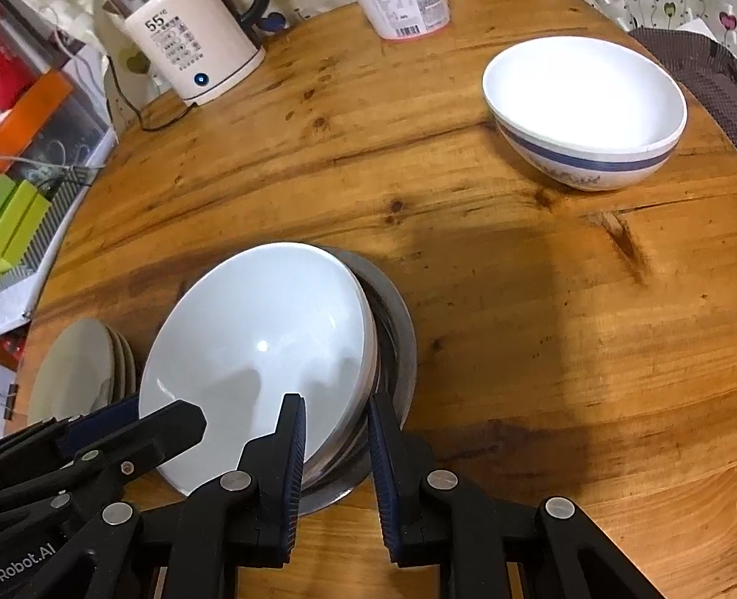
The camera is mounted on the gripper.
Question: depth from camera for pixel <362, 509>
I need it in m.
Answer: 0.160 m

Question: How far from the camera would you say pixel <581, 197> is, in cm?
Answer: 19.5 cm

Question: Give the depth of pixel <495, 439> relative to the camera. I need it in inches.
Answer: 6.2 in

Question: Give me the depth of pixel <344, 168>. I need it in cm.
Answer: 27.5 cm

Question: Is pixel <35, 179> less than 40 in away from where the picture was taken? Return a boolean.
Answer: true

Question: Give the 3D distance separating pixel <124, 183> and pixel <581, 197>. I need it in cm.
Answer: 52.9 cm

